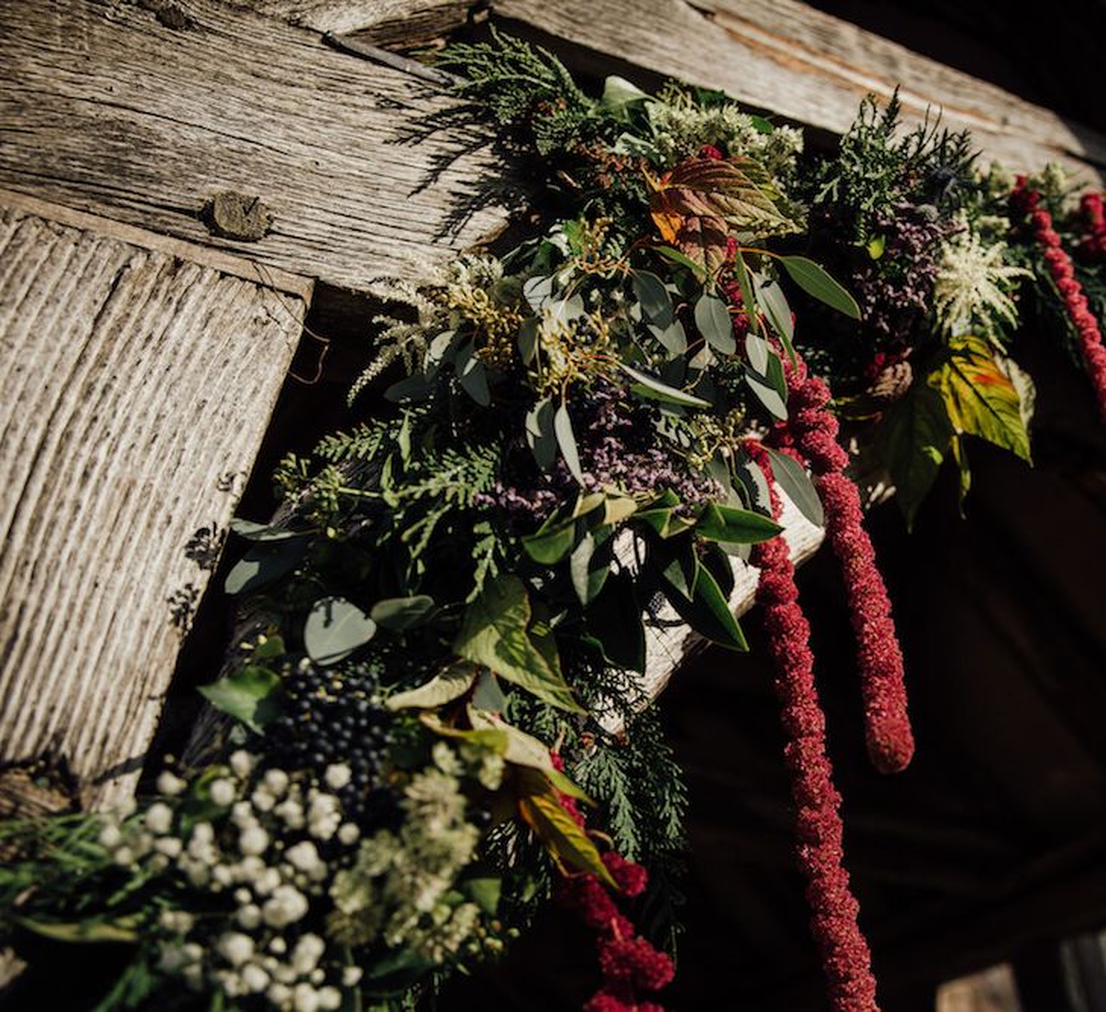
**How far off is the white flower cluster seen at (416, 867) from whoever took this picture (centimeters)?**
75.0 cm

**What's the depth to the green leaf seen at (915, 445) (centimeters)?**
109.1 cm

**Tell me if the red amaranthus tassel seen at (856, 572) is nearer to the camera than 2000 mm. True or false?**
true

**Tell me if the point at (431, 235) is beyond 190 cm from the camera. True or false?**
false

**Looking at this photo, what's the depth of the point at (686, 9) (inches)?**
46.1 in

